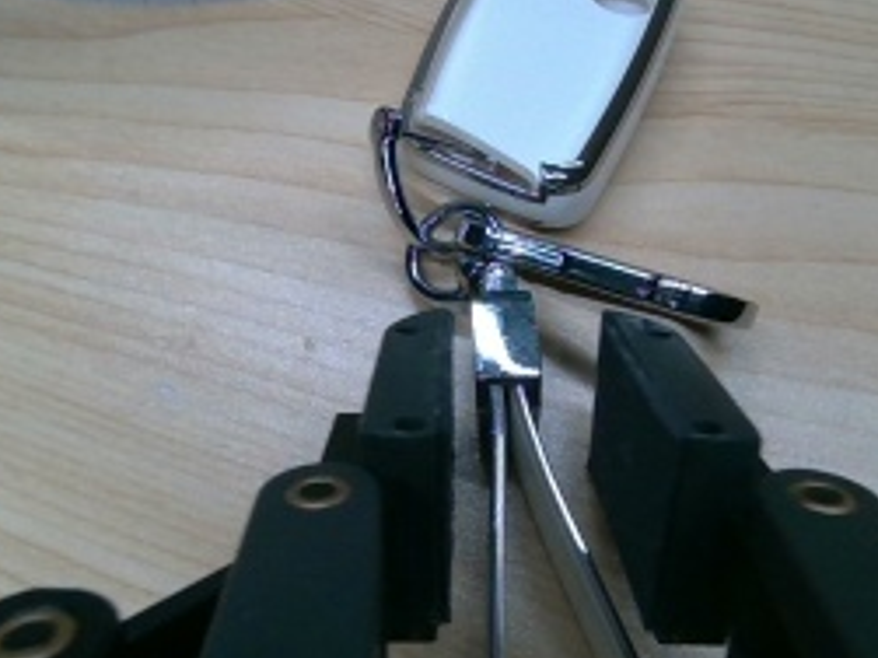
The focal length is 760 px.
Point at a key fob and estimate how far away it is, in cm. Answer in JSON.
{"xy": [543, 54], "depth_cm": 13.4}
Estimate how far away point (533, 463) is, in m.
0.091
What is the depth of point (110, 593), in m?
0.102
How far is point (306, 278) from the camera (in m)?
0.126
